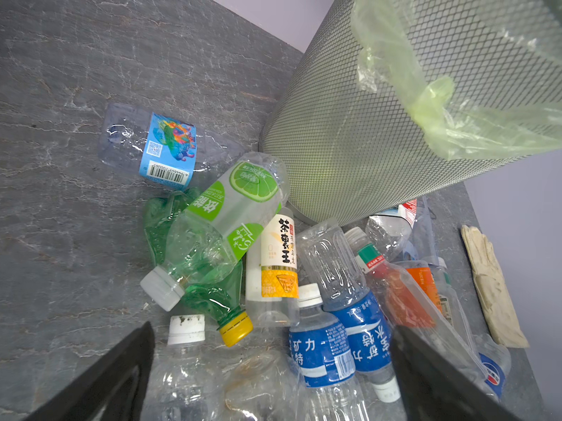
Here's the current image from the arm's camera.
fingertip-to-blue-labelled bottle located at x=325, y=255 distance:
9 inches
